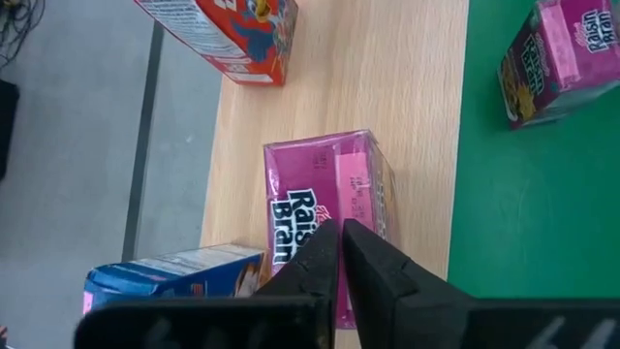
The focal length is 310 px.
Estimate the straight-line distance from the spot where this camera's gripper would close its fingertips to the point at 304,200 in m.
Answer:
0.02

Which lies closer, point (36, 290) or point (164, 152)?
point (164, 152)

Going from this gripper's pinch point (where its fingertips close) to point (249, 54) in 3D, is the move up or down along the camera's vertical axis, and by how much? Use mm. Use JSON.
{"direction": "up", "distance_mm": 98}

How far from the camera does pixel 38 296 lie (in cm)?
161.2

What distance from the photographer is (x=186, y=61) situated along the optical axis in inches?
57.49

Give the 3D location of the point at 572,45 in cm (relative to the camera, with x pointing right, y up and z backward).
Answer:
(18.2, 9.3, -21.8)

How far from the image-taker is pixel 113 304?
3.5cm

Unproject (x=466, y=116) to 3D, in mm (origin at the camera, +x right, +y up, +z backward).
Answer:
(172, 68, -349)

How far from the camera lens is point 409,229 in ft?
0.72

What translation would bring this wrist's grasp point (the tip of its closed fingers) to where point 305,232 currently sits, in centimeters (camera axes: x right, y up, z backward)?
(-1.3, -0.1, -0.5)

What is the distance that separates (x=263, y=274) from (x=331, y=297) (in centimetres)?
18.0

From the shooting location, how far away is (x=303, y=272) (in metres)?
0.07

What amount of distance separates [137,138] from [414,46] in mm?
1578

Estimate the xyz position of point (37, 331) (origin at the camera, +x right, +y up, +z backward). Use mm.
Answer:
(-1409, -785, -1592)

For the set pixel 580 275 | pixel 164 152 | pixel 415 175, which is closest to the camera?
pixel 415 175

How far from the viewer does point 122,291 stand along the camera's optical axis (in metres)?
0.14

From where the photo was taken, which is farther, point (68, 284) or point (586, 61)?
point (68, 284)

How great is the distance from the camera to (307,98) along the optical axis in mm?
250

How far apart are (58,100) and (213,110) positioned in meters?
1.00

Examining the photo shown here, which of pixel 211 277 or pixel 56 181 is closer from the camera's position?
pixel 211 277

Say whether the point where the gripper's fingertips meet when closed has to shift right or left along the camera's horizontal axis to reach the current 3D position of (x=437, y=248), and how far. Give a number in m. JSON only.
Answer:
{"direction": "right", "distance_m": 0.074}

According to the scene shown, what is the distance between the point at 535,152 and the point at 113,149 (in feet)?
5.66

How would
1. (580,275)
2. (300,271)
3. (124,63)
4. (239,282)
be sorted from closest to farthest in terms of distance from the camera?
(300,271), (239,282), (580,275), (124,63)

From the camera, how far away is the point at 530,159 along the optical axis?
326 mm

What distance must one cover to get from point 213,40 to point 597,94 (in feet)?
0.93

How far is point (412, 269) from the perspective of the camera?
69mm

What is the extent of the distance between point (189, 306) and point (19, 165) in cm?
235.5
